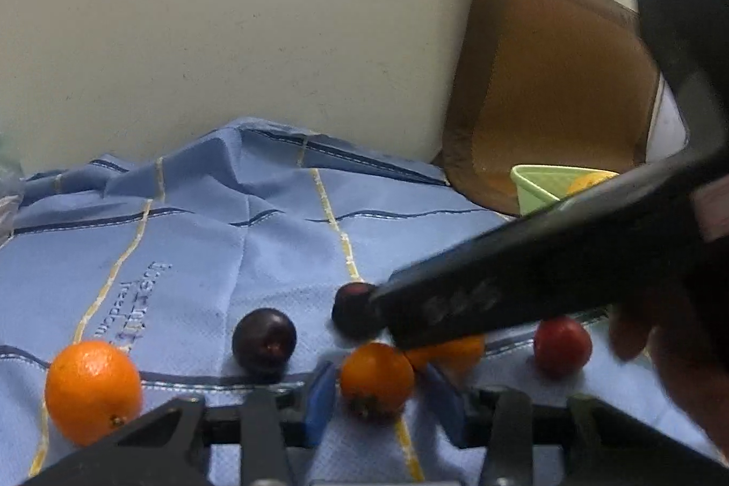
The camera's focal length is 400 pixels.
Compared to the blue cloth at (237, 232), which way vertically is the brown cushion at (557, 77) in the image, down or up?
Answer:
up
Left or right: in which direction does the blue cloth at (237, 232) need to move to be horizontally centred, with the camera kept still?
Answer:
right
When the orange at (377, 379) is the comparison point, does the brown cushion at (557, 77) sit farther from the camera or closer to it?
Answer:
farther
For the orange at (377, 379) to reach the blue cloth at (237, 232), which depth direction relative to the camera is needed: farther or closer?
Answer:
farther
